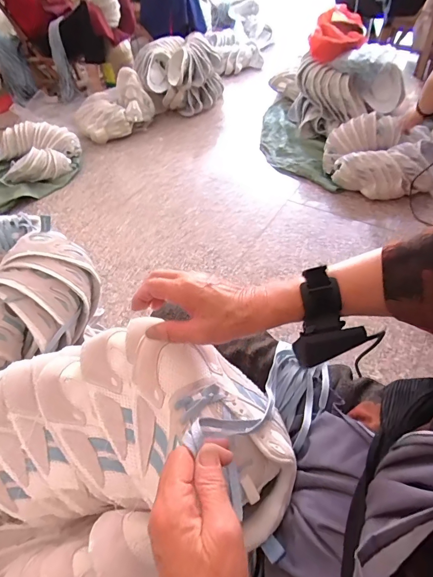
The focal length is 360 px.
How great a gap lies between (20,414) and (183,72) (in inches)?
71.36

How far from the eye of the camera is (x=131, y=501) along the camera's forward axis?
393 mm

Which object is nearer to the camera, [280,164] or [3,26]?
[280,164]

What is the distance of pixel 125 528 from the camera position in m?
0.364

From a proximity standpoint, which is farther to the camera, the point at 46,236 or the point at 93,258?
the point at 93,258

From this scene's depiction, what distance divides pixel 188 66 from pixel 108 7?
1.754 ft

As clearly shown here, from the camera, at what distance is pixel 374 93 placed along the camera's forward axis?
58.27 inches

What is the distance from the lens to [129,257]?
1.258 meters

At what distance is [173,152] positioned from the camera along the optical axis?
1.703 m

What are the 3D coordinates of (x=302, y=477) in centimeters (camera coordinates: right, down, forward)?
(8.7, 19.0, 36.1)

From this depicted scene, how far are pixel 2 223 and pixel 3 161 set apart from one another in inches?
52.12

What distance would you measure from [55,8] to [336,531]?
251.2 cm

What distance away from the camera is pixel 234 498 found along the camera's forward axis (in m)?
0.325

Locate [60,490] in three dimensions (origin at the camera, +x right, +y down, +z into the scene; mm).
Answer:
(-174, 224, 409)

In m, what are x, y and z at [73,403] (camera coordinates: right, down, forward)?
(-0.163, 0.132, 0.417)

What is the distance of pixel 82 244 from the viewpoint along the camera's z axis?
4.427 ft

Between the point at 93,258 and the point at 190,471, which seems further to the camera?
the point at 93,258

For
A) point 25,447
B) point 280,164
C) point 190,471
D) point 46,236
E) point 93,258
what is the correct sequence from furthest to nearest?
point 280,164
point 93,258
point 46,236
point 25,447
point 190,471

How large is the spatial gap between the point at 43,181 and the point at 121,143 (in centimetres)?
42.7

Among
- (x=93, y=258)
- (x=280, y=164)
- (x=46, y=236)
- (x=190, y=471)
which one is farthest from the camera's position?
(x=280, y=164)

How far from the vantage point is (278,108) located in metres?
1.792

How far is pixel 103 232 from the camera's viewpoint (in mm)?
1369

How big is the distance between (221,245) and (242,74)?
1566 mm
